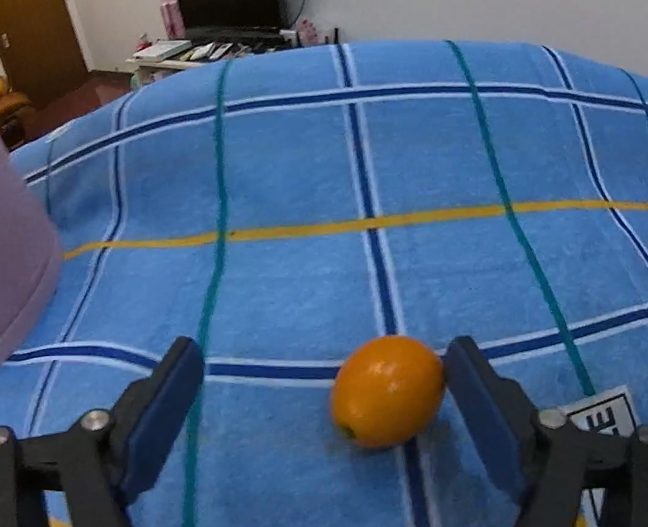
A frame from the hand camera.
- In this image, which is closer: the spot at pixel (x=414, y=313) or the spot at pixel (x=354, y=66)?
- The spot at pixel (x=414, y=313).
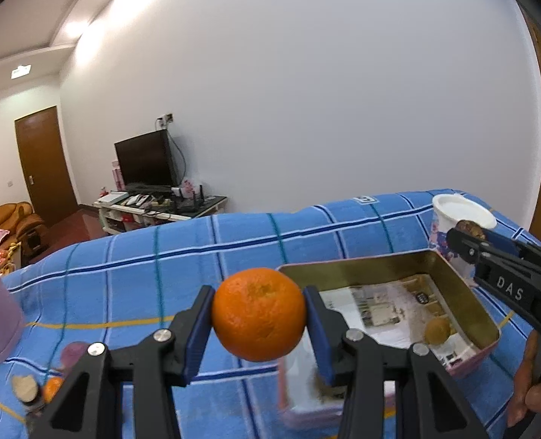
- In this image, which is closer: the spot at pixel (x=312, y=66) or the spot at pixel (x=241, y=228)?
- The spot at pixel (x=241, y=228).
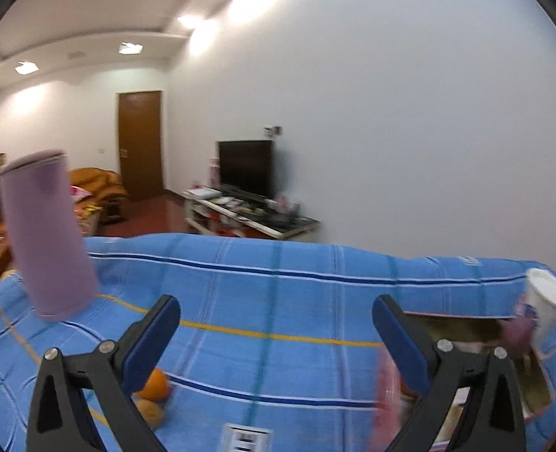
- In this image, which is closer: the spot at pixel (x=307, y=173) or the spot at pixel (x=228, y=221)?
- The spot at pixel (x=307, y=173).
